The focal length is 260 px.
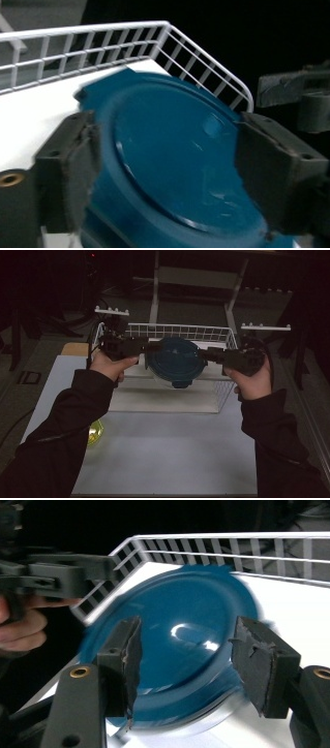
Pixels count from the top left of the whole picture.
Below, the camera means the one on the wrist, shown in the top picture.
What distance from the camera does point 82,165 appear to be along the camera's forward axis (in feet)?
0.25

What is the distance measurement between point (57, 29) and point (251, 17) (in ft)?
3.30

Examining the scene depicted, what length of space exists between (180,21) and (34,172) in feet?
4.12

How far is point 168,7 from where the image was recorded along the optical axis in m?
1.23

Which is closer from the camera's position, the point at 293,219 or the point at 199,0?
the point at 293,219

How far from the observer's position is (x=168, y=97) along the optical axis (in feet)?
0.61

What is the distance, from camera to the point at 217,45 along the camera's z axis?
1.16 metres

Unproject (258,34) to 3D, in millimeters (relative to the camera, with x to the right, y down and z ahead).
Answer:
(365, -353, 1065)

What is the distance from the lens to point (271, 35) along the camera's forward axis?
1.04m

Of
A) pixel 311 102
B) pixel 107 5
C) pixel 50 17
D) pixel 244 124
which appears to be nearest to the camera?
pixel 244 124

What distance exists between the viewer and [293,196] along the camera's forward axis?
7.6 centimetres

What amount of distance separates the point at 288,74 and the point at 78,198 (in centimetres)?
20.3

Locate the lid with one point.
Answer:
(177, 158)

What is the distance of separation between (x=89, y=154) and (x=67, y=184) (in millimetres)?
18

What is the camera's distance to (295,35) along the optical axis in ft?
3.28

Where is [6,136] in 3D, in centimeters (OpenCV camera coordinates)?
(-12.7, 1.0, 19.9)

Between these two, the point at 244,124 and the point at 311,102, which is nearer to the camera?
the point at 244,124

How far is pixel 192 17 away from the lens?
118.7cm
